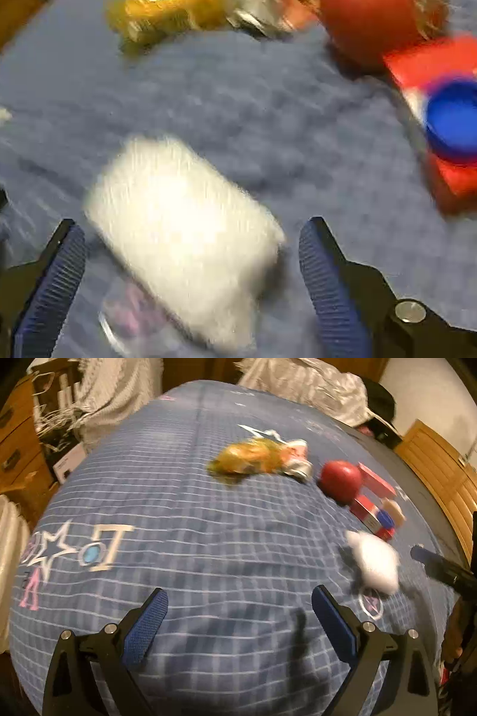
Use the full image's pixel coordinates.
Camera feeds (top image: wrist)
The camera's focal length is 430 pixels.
### the crumpled white tissue at 186,241 how wide
Maybe 5.8 cm.

### I'd like to know the distance between the crumpled white tissue at 186,241 and the red ball at 379,3.
My estimate is 15.4 cm.

